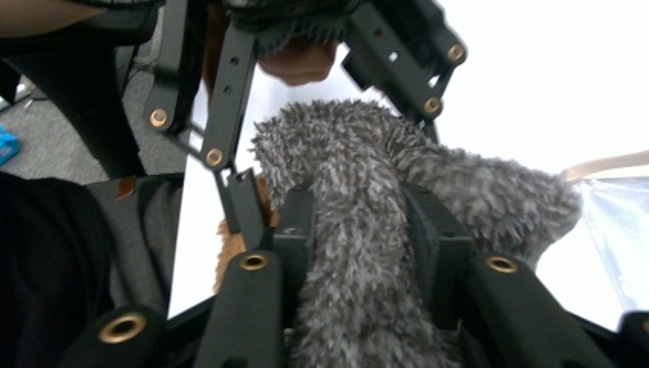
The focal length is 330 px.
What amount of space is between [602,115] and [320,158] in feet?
1.053

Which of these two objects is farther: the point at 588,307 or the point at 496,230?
the point at 588,307

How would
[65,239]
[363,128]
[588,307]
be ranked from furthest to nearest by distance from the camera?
1. [65,239]
2. [588,307]
3. [363,128]

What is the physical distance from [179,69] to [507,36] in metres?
0.349

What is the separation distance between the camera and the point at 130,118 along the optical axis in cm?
110.3

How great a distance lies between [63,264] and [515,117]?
0.407 metres

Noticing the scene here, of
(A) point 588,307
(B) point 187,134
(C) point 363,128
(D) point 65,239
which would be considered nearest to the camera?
(C) point 363,128

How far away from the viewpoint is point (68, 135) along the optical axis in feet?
3.456

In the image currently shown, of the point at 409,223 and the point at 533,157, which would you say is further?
the point at 533,157

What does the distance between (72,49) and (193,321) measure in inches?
13.64

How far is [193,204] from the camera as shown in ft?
0.804

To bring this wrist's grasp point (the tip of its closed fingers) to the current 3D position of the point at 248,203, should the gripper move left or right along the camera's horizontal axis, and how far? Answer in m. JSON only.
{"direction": "left", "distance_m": 0.036}

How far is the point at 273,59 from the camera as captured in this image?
148 millimetres

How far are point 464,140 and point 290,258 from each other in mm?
248

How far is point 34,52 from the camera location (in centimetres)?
29.3

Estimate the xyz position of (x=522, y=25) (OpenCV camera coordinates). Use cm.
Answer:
(21.0, -16.7, 34.9)

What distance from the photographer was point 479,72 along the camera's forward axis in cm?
31.5

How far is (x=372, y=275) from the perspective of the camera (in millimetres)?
67

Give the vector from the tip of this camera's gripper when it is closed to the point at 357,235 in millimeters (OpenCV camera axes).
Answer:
(-1, 5, -38)

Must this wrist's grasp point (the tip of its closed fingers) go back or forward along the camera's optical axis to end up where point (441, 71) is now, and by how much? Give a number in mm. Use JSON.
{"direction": "forward", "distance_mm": 21}

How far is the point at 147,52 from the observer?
1250 mm

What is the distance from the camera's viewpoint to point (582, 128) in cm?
28.8

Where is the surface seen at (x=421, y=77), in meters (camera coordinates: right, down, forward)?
(0.037, -0.040, 0.125)

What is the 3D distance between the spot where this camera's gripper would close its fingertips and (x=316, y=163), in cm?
2.1

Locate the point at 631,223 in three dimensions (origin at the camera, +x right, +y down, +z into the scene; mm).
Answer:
(229, 29, 247)

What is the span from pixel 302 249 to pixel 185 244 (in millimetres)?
187

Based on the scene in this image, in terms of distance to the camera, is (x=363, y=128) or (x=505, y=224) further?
(x=363, y=128)
